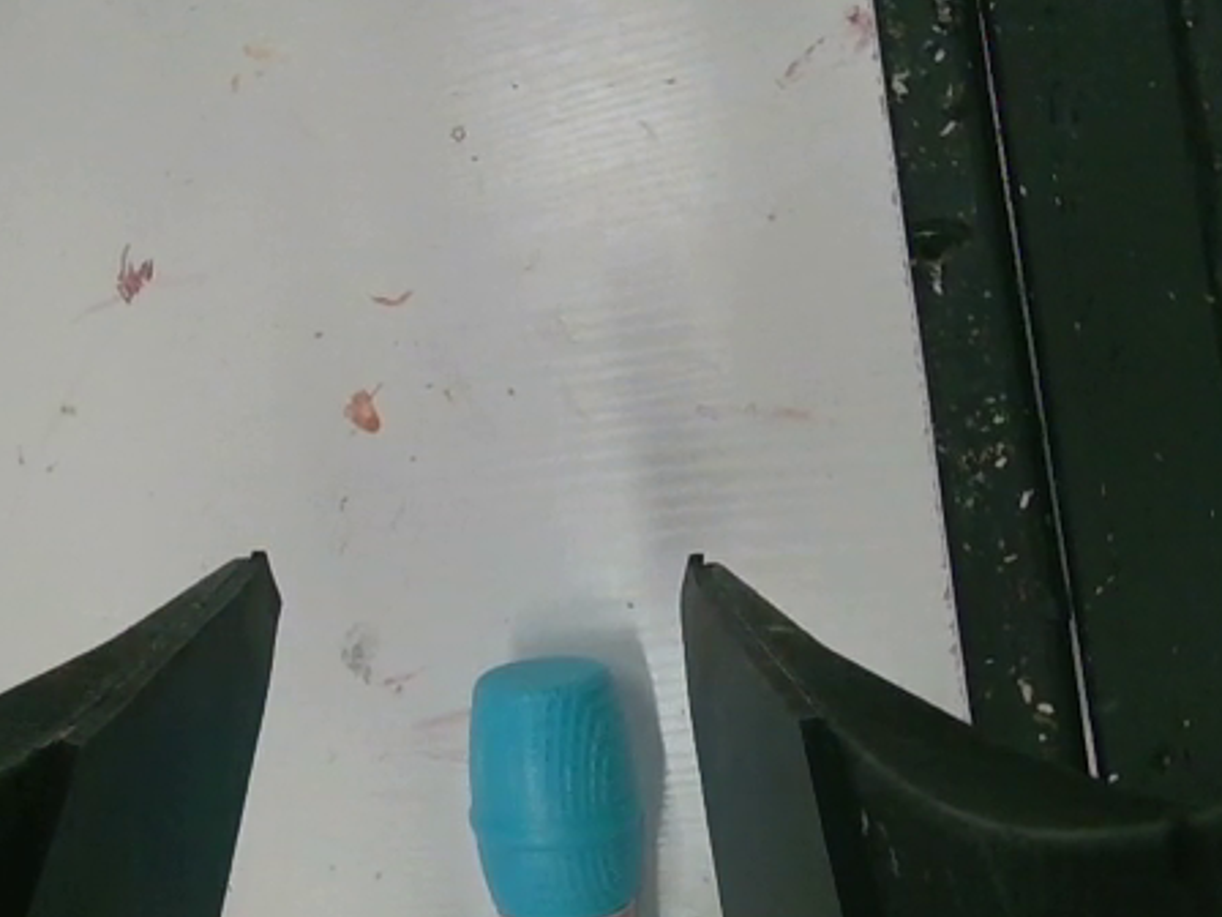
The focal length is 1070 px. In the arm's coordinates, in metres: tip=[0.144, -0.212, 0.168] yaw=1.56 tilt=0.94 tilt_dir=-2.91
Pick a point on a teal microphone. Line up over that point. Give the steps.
Teal microphone: pixel (549, 746)
Spot straight below the gripper: (677, 537)
Offset right in the picture ≈ -0.026 m
Offset up in the picture ≈ -0.051 m
Picture right, in the arm's axes = (cos(yaw), sin(yaw)) = (cos(1.56), sin(1.56)) = (0.011, 1.000)
Picture up, in the arm's axes = (-sin(yaw), cos(yaw)) = (-1.000, 0.011)
Move = offset right × picture right + offset up × picture up = -0.026 × (0.011, 1.000) + (-0.051) × (-1.000, 0.011) = (0.051, -0.027) m
New position = tip + move = (0.144, -0.212) + (0.051, -0.027) = (0.195, -0.239) m
Length of the move = √(0.051² + (-0.027)²) = 0.058 m
Already lined up (within 0.02 m)? 0.058 ≥ 0.02, so no
